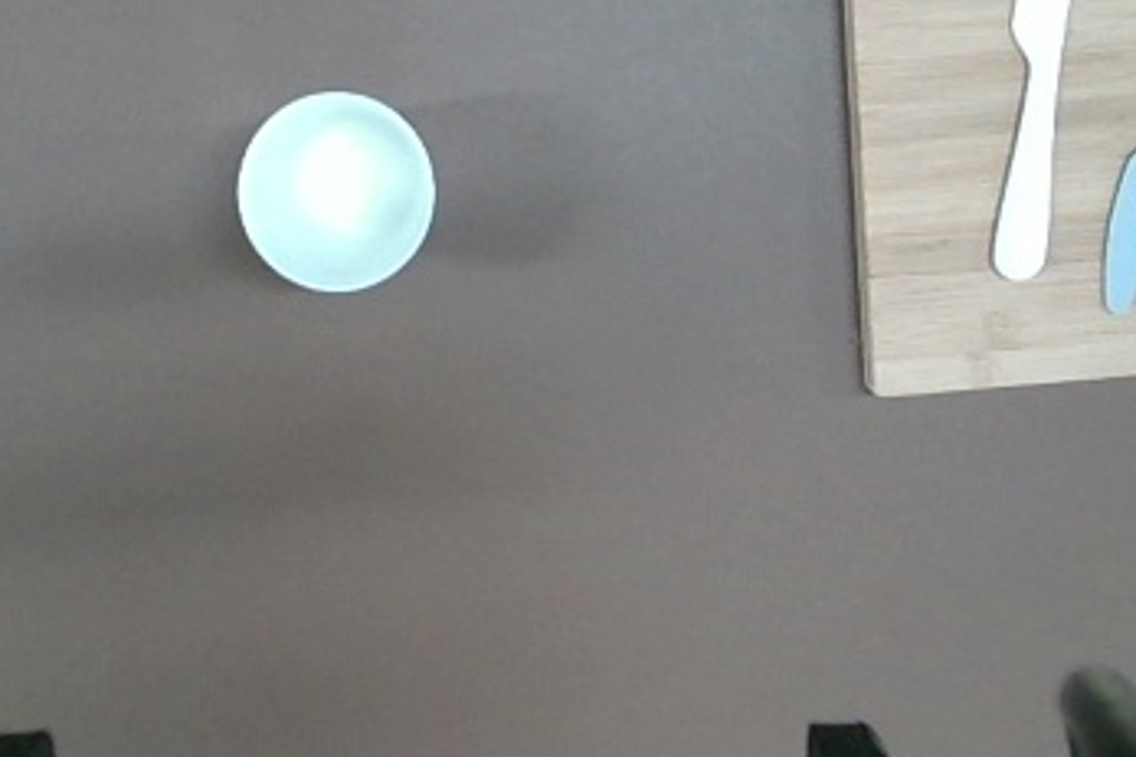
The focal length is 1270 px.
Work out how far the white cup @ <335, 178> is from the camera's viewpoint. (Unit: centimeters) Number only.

50.7

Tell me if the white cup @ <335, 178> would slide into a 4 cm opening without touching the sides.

No.

